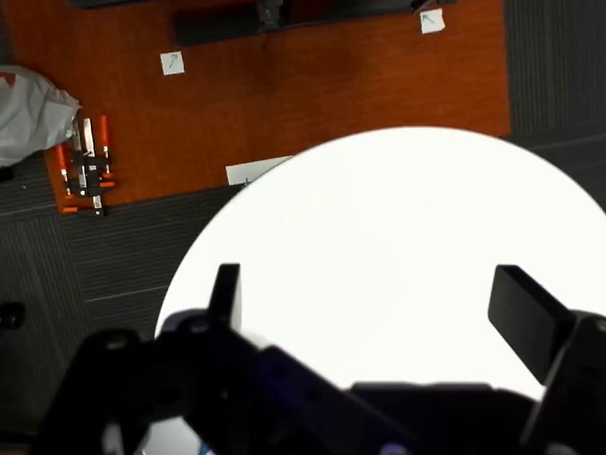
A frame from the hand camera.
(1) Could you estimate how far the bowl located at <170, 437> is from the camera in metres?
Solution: Maybe 0.510 m.
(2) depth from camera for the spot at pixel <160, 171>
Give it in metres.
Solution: Depth: 1.196 m.
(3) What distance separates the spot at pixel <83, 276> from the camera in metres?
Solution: It's roughly 1.229 m from the lens.
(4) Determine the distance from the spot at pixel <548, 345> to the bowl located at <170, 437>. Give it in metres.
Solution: 0.481 m or so.
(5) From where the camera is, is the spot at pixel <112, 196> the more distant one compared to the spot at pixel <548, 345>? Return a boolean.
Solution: True
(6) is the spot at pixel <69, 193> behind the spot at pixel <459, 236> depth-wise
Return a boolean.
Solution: True
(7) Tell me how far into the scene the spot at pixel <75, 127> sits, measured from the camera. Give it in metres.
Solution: 1.133 m, roughly.
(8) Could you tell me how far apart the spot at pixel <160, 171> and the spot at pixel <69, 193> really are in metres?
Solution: 0.240 m
